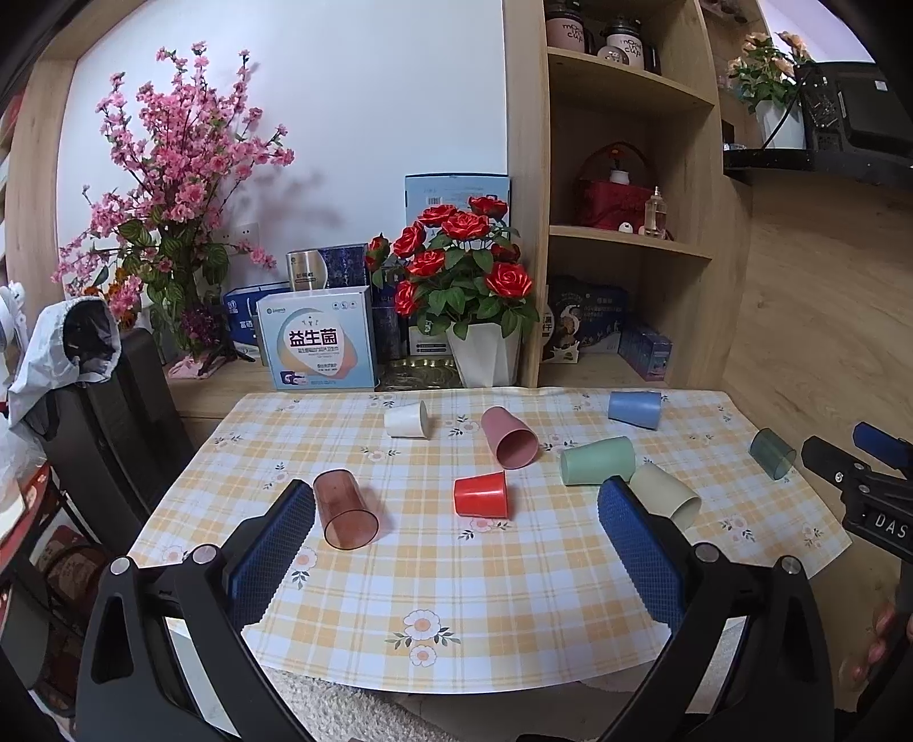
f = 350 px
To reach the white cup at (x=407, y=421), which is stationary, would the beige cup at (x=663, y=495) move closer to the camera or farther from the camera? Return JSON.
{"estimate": "farther"}
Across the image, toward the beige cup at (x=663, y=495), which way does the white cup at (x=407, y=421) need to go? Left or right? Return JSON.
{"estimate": "right"}
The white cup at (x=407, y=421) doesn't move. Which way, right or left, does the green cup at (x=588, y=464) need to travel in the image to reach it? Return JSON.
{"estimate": "left"}
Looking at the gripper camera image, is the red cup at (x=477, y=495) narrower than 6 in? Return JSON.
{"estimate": true}
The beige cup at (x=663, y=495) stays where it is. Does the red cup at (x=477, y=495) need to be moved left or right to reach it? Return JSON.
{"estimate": "right"}
